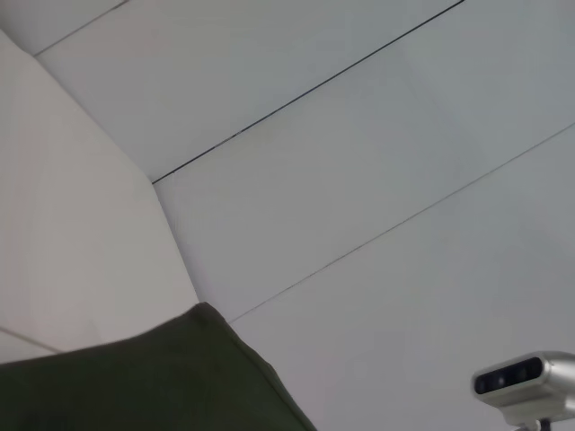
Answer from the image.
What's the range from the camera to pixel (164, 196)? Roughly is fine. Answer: 120 centimeters
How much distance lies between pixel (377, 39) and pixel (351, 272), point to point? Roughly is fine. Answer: 52 centimeters
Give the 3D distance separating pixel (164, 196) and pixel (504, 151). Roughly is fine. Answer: 69 centimeters
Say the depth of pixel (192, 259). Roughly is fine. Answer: 111 centimeters
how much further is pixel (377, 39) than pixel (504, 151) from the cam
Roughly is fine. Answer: 17 centimeters
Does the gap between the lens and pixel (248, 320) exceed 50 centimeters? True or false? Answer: true
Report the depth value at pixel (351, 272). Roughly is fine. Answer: 99 centimeters
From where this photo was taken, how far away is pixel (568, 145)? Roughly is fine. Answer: 98 centimeters
